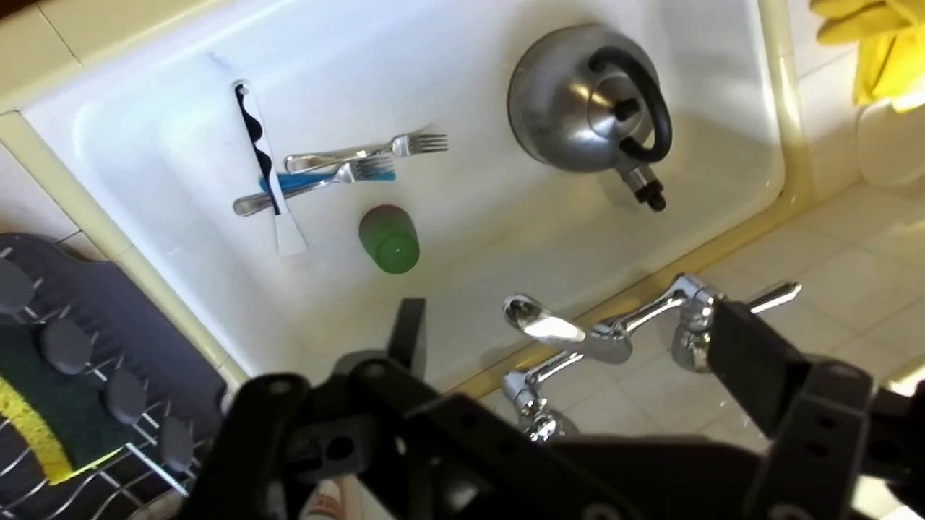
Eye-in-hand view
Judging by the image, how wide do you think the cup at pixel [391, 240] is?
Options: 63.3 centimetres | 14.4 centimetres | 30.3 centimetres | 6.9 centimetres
6.9 centimetres
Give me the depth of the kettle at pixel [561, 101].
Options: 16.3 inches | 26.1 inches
26.1 inches
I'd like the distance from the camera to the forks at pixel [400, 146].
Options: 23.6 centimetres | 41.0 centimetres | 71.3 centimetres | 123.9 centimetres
71.3 centimetres
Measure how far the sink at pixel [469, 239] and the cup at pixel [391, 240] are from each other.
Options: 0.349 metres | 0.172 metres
0.172 metres
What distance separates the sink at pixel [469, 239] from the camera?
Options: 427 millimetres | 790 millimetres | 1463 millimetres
790 millimetres
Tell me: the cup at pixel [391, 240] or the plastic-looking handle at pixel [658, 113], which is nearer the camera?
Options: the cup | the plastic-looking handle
the plastic-looking handle
